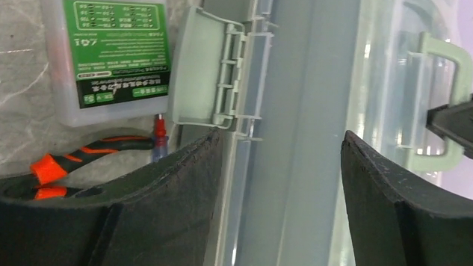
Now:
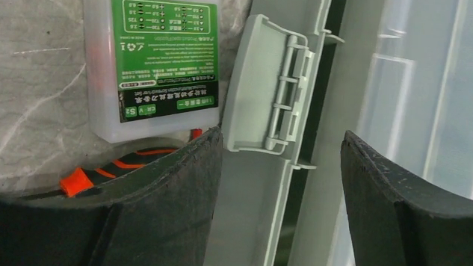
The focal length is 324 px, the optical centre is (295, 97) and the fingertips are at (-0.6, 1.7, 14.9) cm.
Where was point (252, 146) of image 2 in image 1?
[199, 121]
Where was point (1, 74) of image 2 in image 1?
out of view
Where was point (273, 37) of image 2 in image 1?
[212, 26]
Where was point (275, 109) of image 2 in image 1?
[219, 88]
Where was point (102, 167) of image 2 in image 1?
[70, 153]
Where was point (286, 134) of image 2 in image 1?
[229, 109]
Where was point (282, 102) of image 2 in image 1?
[224, 82]
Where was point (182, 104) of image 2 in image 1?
[138, 92]
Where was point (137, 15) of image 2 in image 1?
[88, 15]
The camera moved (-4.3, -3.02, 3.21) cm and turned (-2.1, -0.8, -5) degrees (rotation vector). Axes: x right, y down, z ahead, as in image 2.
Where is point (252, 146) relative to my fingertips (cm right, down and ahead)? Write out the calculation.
In image 1: (199, 121)
Lens distortion: small
Corrected for the turn = (199, 121) rotated by (2.1, 0.8, 5) degrees = (203, 101)
Disparity in x = 203 - 252 = -49 px
Pixels from centre = 203 - 295 = -92 px
Depth = (focal length · move right - pixels from centre · move ahead) / disparity = (324 · (-4.3) - (-92) · 3.21) / (-49) = (-1393.2 - (-295.32)) / (-49) = -1097.88 / (-49) = 22.4 cm
Right of the camera = (x - centre x) · depth / focal length = (252 - 295) · 22.4 / 324 = -3.0 cm
Down from the camera = (y - centre y) · depth / focal length = (146 - 97) · 22.4 / 324 = 3.4 cm
From the fingertips = (right, down, depth) - fingertips = (-3.0, 3.4, 22.4) - (-0.6, 1.7, 14.9) = (-2.4, 1.7, 7.5) cm
Between the fingers? no
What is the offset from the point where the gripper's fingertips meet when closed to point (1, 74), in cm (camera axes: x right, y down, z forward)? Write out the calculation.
In image 1: out of view, so can't triangulate
Estimated depth ≈ 19.2 cm
Right of the camera ≈ -17.7 cm
Down from the camera ≈ -1.4 cm
From the fingertips = (right, down, depth) - fingertips = (-17.7, -1.4, 19.2) - (-0.6, 1.7, 14.9) = (-17.1, -3.1, 4.3) cm
Between the fingers? no
